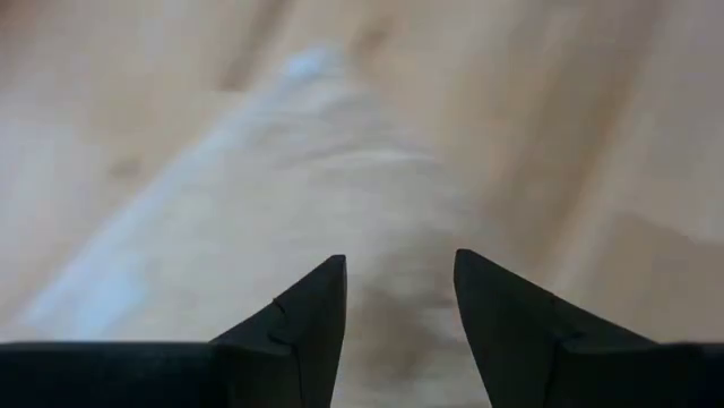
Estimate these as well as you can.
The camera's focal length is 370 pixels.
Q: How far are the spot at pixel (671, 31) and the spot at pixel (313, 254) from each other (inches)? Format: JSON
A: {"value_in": 7.3}
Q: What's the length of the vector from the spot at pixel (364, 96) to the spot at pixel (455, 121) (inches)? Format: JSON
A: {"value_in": 1.7}
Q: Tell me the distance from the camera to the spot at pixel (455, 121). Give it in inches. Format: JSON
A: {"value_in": 6.5}
